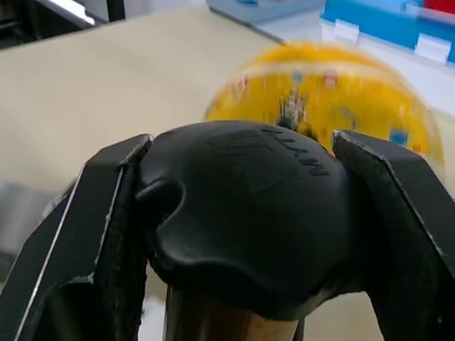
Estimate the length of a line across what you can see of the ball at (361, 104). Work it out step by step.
Real size ≈ 12.5 cm
Opposite edges: (239, 73), (436, 124)
Size in the image = √((436 - 239)² + (124 - 73)²) = 203 px
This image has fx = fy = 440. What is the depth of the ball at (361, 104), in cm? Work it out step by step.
Distance from the camera = focal length · real size / size in the image = 440 · 12.5 / 203 = 27.1 cm
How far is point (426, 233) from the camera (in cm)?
6.0
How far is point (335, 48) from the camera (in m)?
0.281
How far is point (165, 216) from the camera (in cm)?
7.1
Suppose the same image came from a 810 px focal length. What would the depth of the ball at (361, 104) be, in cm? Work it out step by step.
Distance from the camera = focal length · real size / size in the image = 810 · 12.5 / 203 = 49.9 cm
